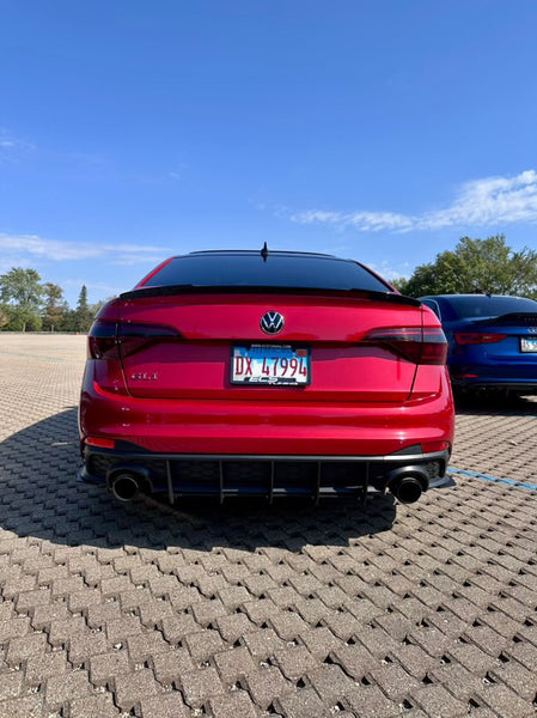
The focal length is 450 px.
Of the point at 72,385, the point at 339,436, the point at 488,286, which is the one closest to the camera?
the point at 339,436

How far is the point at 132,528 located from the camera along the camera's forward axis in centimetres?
255

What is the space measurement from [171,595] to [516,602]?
58.5 inches

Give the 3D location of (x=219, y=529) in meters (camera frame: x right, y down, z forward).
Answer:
(-0.28, 0.96, 2.52)

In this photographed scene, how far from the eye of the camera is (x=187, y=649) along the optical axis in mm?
1613

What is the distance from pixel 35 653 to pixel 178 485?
31.9 inches

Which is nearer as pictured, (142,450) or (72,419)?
(142,450)

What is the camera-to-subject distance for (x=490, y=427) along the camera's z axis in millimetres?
5289

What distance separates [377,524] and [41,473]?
2587mm

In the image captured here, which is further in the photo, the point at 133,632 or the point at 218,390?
the point at 218,390

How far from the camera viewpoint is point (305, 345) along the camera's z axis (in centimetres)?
208

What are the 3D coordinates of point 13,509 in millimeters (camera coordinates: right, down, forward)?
(-1617, 953, 2844)

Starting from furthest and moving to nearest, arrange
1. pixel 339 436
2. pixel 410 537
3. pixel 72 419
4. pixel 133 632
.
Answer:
pixel 72 419 → pixel 410 537 → pixel 339 436 → pixel 133 632

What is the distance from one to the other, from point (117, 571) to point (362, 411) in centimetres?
138

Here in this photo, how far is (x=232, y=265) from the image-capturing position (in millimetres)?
2900

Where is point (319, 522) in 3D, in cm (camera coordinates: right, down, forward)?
(30, 96, 262)

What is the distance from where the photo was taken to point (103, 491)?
10.3 feet

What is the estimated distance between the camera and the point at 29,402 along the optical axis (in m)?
6.98

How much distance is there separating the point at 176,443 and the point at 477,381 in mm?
4565

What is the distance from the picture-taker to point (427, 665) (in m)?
1.55

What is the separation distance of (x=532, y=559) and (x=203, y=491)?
67.9 inches

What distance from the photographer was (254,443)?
2.04 m

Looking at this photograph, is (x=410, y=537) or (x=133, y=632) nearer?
(x=133, y=632)
